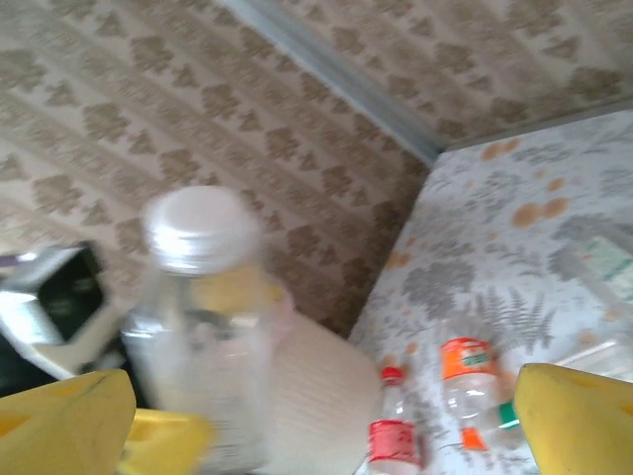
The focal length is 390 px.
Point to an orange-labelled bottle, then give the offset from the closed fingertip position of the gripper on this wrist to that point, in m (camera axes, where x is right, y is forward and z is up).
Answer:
(465,380), offset (0.159, 0.328, -0.121)

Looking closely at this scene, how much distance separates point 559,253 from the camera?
0.458m

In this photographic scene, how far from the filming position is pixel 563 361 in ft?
1.282

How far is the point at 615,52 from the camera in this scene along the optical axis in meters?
0.465

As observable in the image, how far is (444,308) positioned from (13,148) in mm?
706

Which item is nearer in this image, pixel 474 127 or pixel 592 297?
pixel 592 297

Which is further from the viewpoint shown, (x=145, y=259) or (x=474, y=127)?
(x=474, y=127)

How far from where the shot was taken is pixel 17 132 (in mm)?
595

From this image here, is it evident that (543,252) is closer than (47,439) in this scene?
No

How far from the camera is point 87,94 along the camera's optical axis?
62.6cm

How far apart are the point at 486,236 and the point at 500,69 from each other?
0.828 feet

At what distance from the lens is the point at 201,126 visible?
694mm

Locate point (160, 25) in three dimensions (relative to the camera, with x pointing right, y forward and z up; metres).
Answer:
(-0.275, 0.661, 0.367)

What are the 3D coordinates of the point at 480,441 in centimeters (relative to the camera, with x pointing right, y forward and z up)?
(16.4, 39.0, -20.9)

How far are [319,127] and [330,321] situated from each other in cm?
39.7

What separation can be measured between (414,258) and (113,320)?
55.2 centimetres

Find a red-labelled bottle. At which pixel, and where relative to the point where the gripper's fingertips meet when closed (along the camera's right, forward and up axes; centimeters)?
(395, 435), offset (8.9, 36.4, -20.1)

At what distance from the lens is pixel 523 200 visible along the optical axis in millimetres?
549

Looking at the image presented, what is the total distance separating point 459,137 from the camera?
2.602 feet
